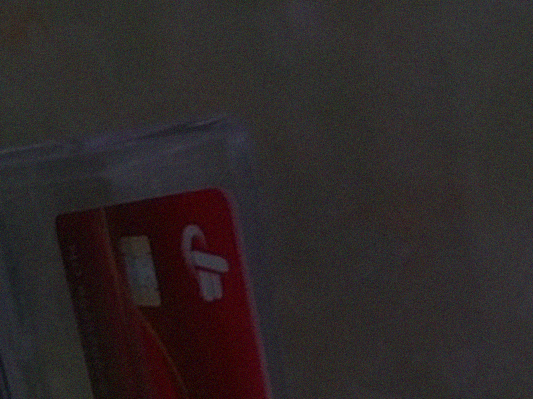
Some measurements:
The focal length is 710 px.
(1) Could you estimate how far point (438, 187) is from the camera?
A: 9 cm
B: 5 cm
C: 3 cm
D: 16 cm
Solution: D
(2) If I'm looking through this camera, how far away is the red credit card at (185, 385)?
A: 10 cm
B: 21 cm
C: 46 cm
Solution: A
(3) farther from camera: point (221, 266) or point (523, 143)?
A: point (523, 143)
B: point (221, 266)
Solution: A
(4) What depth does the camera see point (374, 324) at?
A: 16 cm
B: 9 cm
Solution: A
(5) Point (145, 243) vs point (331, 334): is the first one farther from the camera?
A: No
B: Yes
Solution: A
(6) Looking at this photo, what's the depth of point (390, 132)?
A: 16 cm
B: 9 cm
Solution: A
